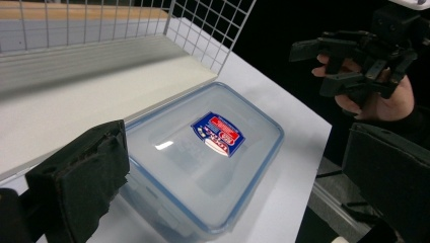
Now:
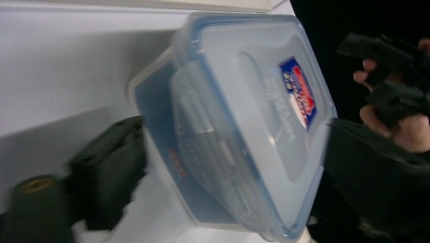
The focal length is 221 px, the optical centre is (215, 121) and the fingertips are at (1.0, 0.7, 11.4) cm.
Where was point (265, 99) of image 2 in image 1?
[178, 153]
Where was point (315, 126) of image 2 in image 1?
[244, 147]
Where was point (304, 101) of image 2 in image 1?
[224, 138]
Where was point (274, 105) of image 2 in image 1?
[187, 153]
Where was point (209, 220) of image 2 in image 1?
out of view
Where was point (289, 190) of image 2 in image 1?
[210, 203]
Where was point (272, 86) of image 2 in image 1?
[183, 142]
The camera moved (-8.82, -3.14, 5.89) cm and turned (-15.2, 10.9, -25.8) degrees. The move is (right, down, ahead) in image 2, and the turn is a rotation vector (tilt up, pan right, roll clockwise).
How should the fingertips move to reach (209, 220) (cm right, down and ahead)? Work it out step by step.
Match in image 1: out of view, so can't triangulate
Estimated depth ≈ 13.8 cm
Right of the camera = (x - centre x) * depth / focal length = (209 - 215) * 13.8 / 221 = -0.4 cm
Down from the camera = (y - centre y) * depth / focal length = (220 - 121) * 13.8 / 221 = 6.2 cm
Offset = (right, down, depth) - fingertips = (-0.4, 6.2, 13.8) - (1.0, 0.7, 11.4) = (-1.4, 5.5, 2.4) cm
Between the fingers? no
